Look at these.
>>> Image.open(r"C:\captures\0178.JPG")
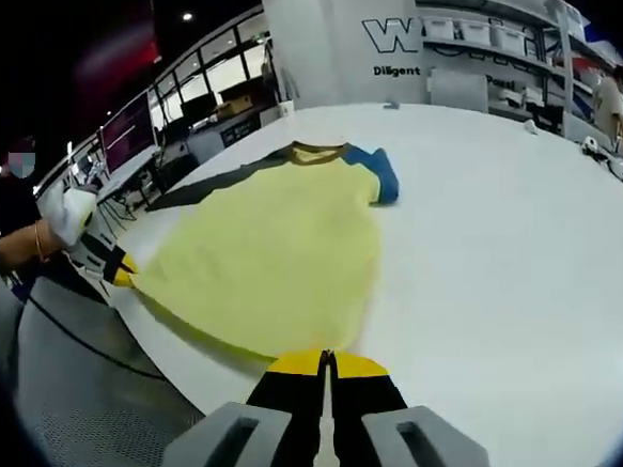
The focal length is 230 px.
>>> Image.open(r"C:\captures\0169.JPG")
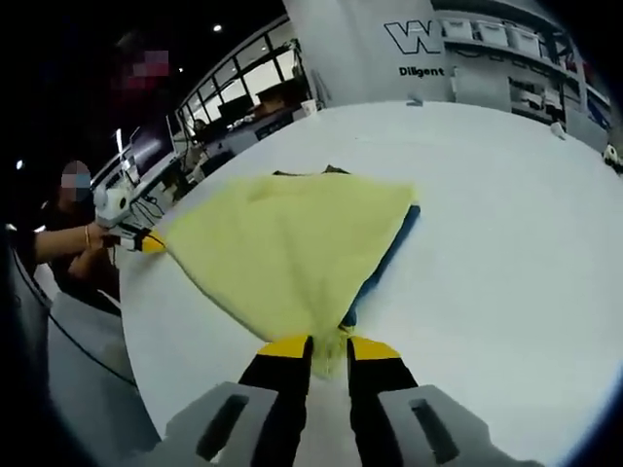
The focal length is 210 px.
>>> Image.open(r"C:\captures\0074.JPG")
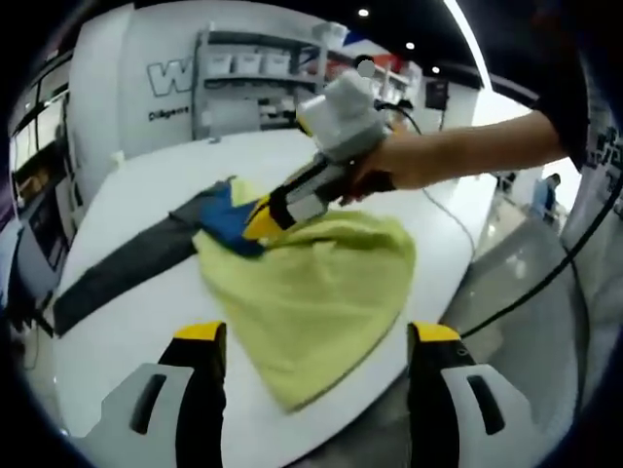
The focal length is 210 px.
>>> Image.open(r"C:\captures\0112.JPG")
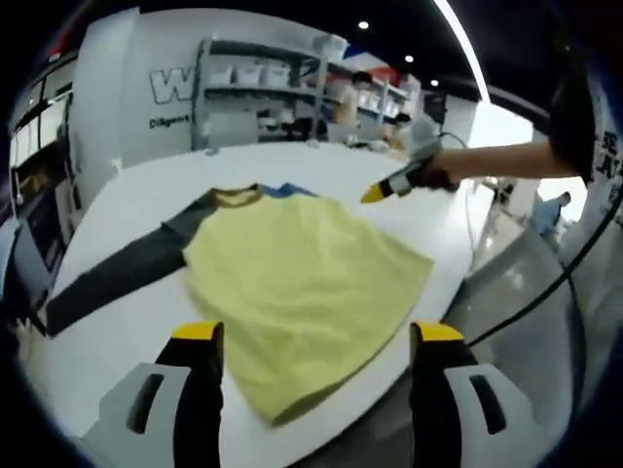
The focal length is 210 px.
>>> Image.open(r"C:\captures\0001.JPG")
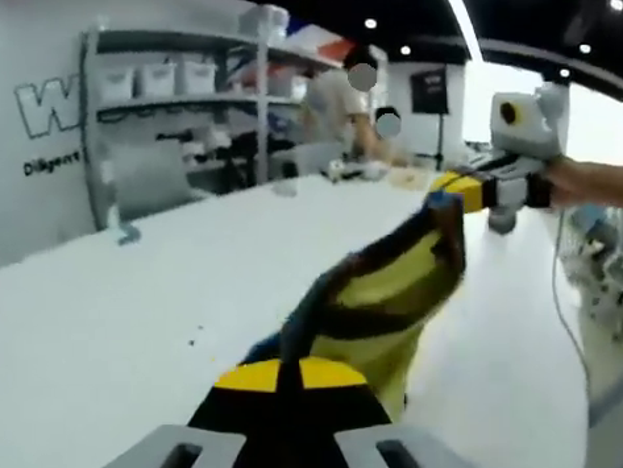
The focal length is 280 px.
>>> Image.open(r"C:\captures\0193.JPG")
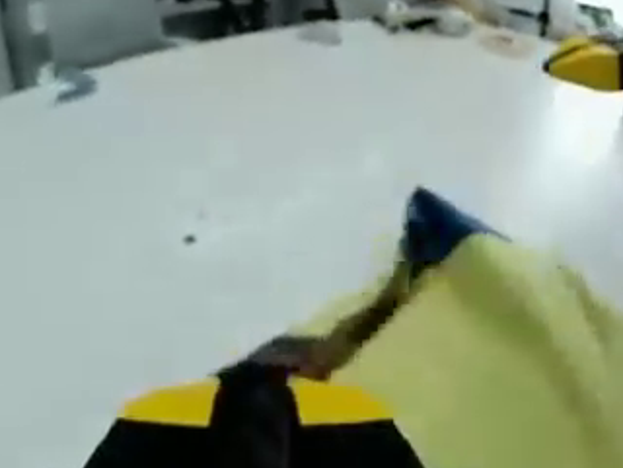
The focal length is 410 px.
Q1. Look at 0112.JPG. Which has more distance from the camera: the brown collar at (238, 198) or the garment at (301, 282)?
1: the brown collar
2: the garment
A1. 1

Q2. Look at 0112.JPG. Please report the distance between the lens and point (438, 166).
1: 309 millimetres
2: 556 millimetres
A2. 1

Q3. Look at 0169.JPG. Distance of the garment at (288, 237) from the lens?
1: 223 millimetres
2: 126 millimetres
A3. 1

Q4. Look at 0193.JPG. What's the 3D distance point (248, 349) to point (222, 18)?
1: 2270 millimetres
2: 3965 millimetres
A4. 1

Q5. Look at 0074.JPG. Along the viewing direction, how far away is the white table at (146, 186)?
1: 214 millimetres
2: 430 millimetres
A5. 2

